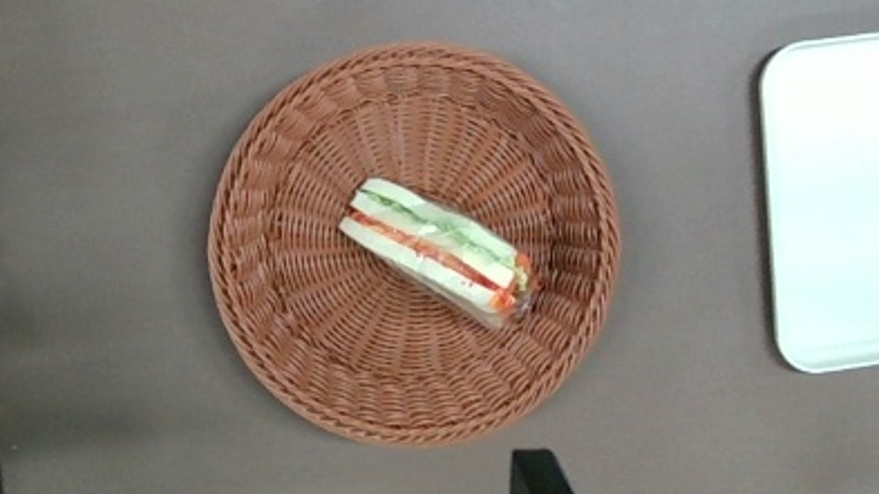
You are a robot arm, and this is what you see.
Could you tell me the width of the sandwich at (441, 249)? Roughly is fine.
around 5 cm
